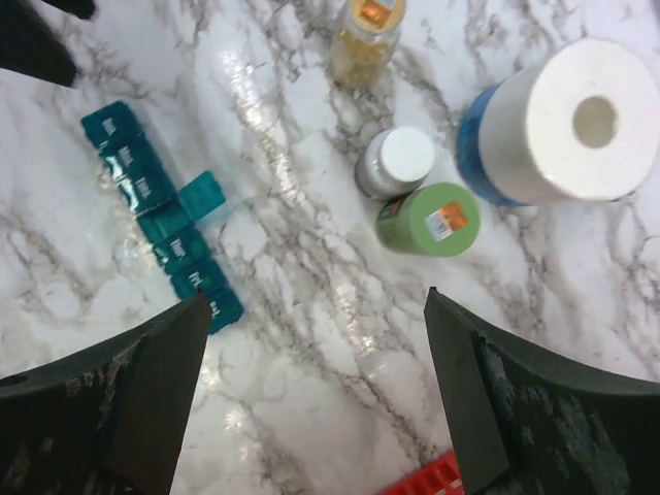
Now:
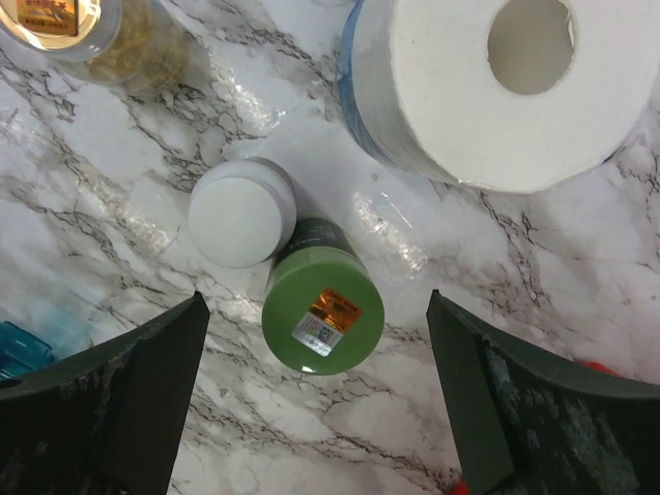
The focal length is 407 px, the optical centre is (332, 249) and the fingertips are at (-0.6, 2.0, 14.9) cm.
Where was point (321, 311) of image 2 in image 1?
[445, 213]
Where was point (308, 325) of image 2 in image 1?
[435, 218]
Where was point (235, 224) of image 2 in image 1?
[408, 154]
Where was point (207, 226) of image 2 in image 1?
[392, 149]
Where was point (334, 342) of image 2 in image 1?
[444, 236]
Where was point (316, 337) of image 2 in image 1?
[436, 228]
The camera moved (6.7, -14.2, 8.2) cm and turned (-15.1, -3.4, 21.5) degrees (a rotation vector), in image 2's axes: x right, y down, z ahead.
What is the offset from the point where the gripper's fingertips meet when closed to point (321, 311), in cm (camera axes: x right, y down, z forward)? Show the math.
Match in image 1: (445, 213)
Lens distortion: small
With the camera's turn undone = (445, 213) rotated by (15.1, 3.4, -21.5) degrees = (436, 52)
Parallax in y = 52 - 311 = -259 px
Pixels from centre = 52 - 249 = -197 px
Depth = (focal length × move down - pixels from centre × move ahead) / parallax = (407 × (-14.2) - (-197) × 8.2) / (-259) = (-5779.4 - (-1615.4)) / (-259) = -4164 / (-259) = 16.1 cm
Right of the camera = (x - centre x) × depth / focal length = (321 - 332) × 16.1 / 407 = -0.4 cm
Down from the camera = (y - centre y) × depth / focal length = (311 - 249) × 16.1 / 407 = 2.5 cm
Offset = (right, down, depth) - fingertips = (-0.4, 2.5, 16.1) - (-0.6, 2.0, 14.9) = (0.2, 0.5, 1.2) cm
Between the fingers? maybe
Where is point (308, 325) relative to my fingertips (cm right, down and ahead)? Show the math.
Match in image 1: (435, 218)
Lens distortion: small
With the camera's turn undone = (435, 218) rotated by (15.1, 3.4, -21.5) degrees = (428, 62)
Parallax in y = 62 - 325 = -263 px
Pixels from centre = 62 - 249 = -187 px
Depth = (focal length × move down - pixels from centre × move ahead) / parallax = (407 × (-14.2) - (-187) × 8.2) / (-263) = (-5779.4 - (-1533.4)) / (-263) = -4246 / (-263) = 16.1 cm
Right of the camera = (x - centre x) × depth / focal length = (308 - 332) × 16.1 / 407 = -0.9 cm
Down from the camera = (y - centre y) × depth / focal length = (325 - 249) × 16.1 / 407 = 3.0 cm
Offset = (right, down, depth) - fingertips = (-0.9, 3.0, 16.1) - (-0.6, 2.0, 14.9) = (-0.3, 1.0, 1.2) cm
Between the fingers? maybe
